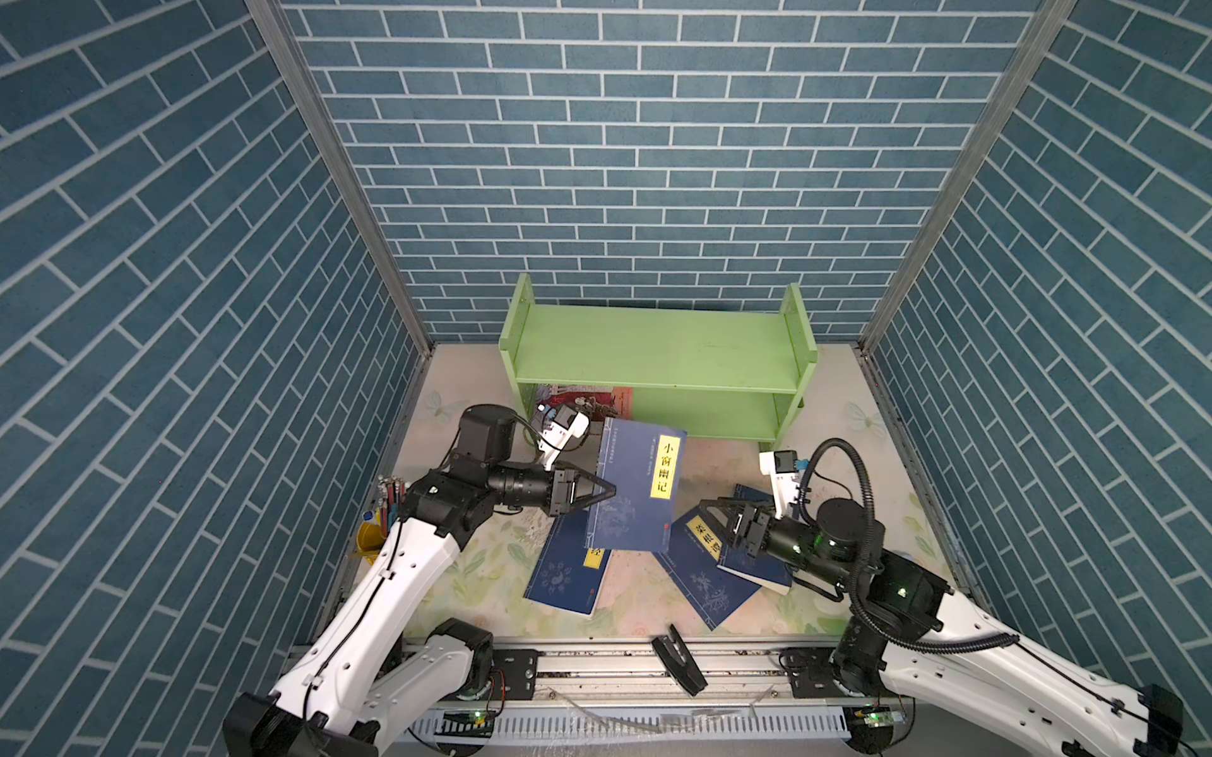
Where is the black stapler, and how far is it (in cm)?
(675, 655), 76.0 cm
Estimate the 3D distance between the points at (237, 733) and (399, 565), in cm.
15.9
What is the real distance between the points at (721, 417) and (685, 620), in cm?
38.6
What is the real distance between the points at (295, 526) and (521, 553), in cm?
38.4
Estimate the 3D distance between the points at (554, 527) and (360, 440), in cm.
46.5
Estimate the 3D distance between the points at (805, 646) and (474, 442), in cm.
64.1
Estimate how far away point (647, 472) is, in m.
0.686
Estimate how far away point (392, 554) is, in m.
0.470
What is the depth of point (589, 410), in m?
0.939
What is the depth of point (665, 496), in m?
0.690
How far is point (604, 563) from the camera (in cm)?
85.2
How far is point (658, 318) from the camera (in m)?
0.908
